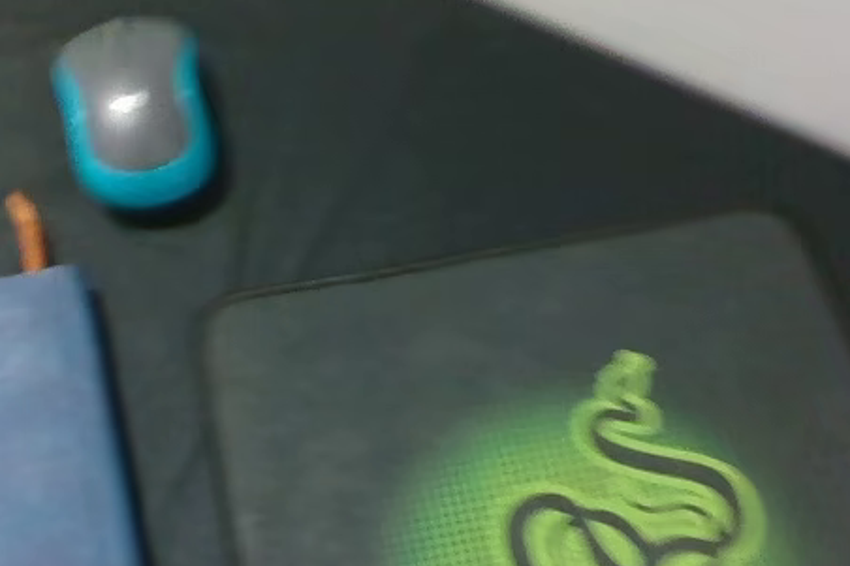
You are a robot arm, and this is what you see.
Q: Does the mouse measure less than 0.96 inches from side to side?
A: no
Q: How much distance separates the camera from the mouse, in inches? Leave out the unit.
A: 18.1
